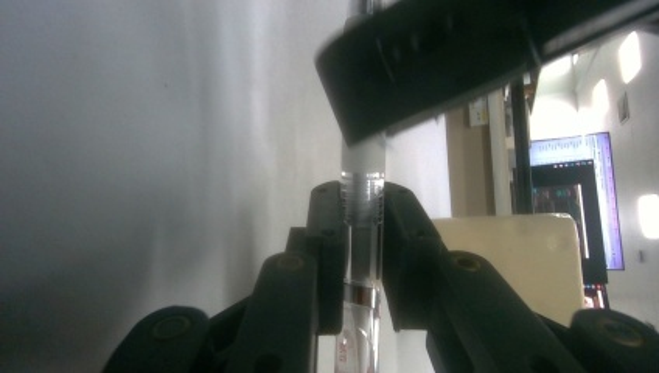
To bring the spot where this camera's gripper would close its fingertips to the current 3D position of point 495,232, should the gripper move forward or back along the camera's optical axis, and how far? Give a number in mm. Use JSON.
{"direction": "forward", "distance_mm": 121}

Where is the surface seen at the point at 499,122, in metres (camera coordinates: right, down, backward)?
(0.791, -0.298, -1.557)

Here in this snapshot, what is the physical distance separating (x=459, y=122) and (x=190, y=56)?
1.72 m

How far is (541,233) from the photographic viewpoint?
0.22 metres

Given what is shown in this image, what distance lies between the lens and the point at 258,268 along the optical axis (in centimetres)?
11.2

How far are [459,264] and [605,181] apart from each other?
407.6 centimetres

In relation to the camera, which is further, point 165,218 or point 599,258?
point 599,258

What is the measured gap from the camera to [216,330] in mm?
61

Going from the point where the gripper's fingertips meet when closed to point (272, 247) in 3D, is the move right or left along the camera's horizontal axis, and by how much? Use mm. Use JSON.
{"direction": "left", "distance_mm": 29}

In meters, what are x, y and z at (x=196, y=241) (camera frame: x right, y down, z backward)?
(-0.036, 0.015, -0.091)

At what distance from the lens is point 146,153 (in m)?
0.08

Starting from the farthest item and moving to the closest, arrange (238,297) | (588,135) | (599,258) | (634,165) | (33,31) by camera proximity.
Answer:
(588,135) > (634,165) > (599,258) > (238,297) > (33,31)

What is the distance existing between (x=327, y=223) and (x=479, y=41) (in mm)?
50

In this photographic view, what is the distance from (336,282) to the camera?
0.07 m

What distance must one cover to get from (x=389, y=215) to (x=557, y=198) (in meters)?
1.84

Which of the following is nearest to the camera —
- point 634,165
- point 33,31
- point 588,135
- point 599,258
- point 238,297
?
point 33,31

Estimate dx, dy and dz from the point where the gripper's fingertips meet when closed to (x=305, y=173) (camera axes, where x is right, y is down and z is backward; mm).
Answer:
(-19, -12, -31)

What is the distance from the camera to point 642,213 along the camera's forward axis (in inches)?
120.38

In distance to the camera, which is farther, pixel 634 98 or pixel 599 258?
pixel 634 98

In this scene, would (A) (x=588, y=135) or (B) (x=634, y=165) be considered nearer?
(B) (x=634, y=165)

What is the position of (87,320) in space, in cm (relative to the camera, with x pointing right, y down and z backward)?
(-4.8, 2.7, -6.6)

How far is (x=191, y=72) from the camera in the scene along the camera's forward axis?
0.09 meters

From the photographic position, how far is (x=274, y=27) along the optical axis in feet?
0.42

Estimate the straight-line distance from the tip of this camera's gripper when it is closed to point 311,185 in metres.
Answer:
0.04

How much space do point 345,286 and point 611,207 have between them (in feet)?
13.38

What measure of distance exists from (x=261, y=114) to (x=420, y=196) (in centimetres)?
24.0

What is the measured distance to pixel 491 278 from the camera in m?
0.06
